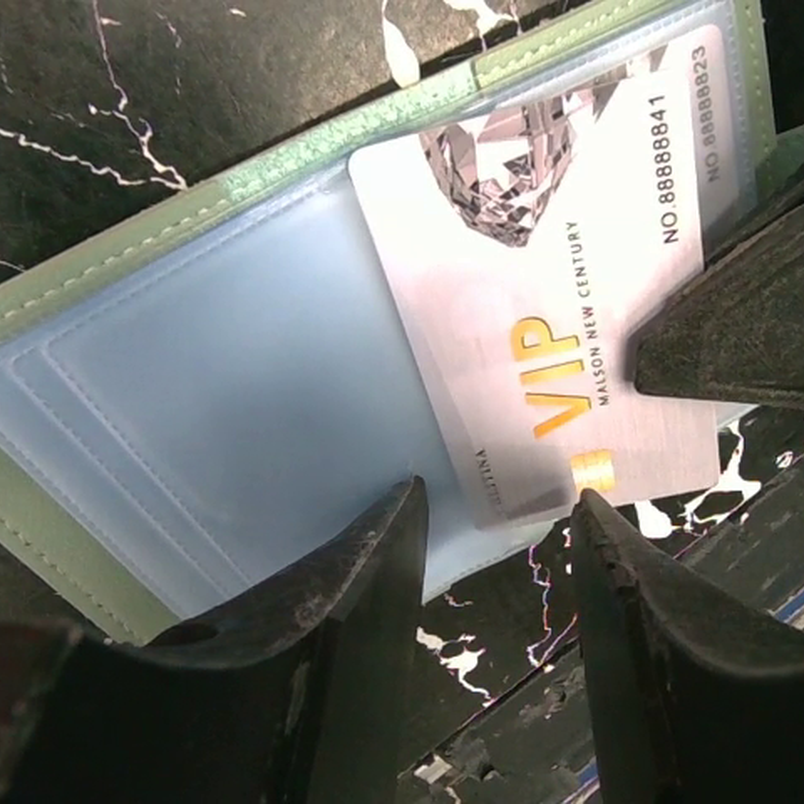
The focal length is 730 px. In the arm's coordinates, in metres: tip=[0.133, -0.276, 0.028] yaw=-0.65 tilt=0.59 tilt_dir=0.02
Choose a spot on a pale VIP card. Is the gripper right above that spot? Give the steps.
Pale VIP card: pixel (530, 205)
Spot straight below the gripper: (486, 487)
Offset right in the picture ≈ 0.007 m
Offset up in the picture ≈ 0.058 m
Picture right, in the arm's axes = (cos(yaw), sin(yaw)) = (cos(-0.65), sin(-0.65)) = (0.796, -0.605)
Picture up, in the arm's axes = (-sin(yaw), cos(yaw)) = (0.605, 0.796)
Move = offset right × picture right + offset up × picture up = 0.007 × (0.796, -0.605) + 0.058 × (0.605, 0.796) = (0.041, 0.042) m
Target = tip + move = (0.133, -0.276) + (0.041, 0.042) = (0.174, -0.234) m
Distance to move = √(0.041² + 0.042²) = 0.059 m
Lined up (within 0.02 m)? 0.059 ≥ 0.02, so no
